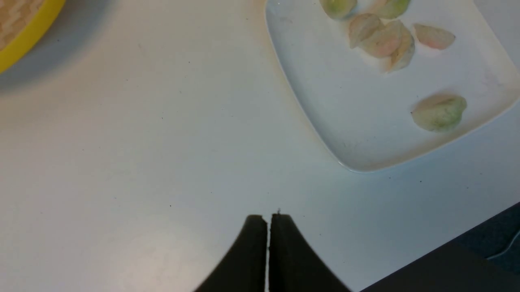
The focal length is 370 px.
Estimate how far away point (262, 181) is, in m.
0.386
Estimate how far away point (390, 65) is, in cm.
41.5
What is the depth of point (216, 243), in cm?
37.0
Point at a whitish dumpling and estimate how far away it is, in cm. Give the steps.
Location: (436, 37)
Edge pixels: (416, 33), (453, 42)
Size in pixels = √((453 − 416)² + (42 − 33)²) = 38 px
Physical size ≈ 4.3 cm
Depth = focal length × physical size / size in pixels = 370 × 4.3 / 38 = 41.9 cm
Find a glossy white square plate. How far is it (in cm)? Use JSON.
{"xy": [358, 100], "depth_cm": 40.8}
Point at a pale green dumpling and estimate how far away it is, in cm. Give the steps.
Location: (437, 118)
Edge pixels: (417, 125), (465, 108)
Size in pixels = √((465 − 417)² + (125 − 108)²) = 51 px
Physical size ≈ 5.4 cm
Depth = focal length × physical size / size in pixels = 370 × 5.4 / 51 = 39.2 cm
